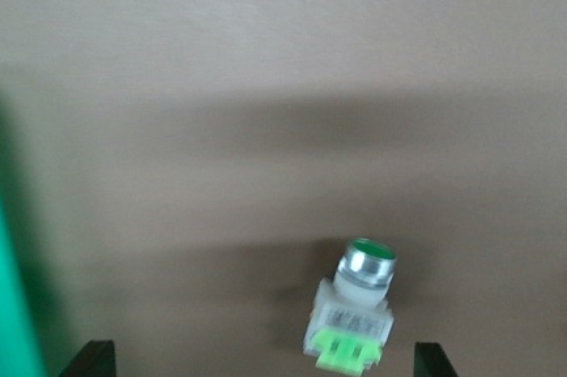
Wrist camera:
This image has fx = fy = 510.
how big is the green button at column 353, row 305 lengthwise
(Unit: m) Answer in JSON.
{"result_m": 0.070}
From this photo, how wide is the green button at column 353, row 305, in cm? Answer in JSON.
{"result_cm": 4.2}
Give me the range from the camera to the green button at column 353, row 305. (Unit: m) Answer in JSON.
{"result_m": 0.262}
